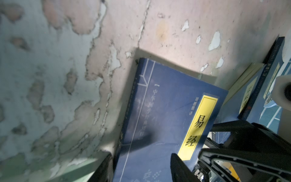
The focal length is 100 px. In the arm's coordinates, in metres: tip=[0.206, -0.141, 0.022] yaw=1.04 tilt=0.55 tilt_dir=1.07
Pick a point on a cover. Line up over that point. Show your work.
Cover: pixel (165, 118)
Where the gripper would land: (139, 157)
Offset right in the picture: about 0.026 m
Offset up in the picture: about 0.033 m
Picture right, in the arm's axes = (cos(yaw), sin(yaw)) = (cos(1.04), sin(1.04)) = (0.506, 0.862)
Picture up, in the arm's axes = (-sin(yaw), cos(yaw)) = (-0.862, 0.506)
Move = offset right * picture right + offset up * picture up = 0.026 * (0.506, 0.862) + 0.033 * (-0.862, 0.506) = (-0.015, 0.039) m
Target = tip + move = (0.206, -0.141) + (-0.015, 0.039) = (0.191, -0.102) m
Distance to move = sqrt((-0.015)^2 + 0.039^2) = 0.042 m
Lined up before moving (within 0.02 m)? 0.042 >= 0.02, so no
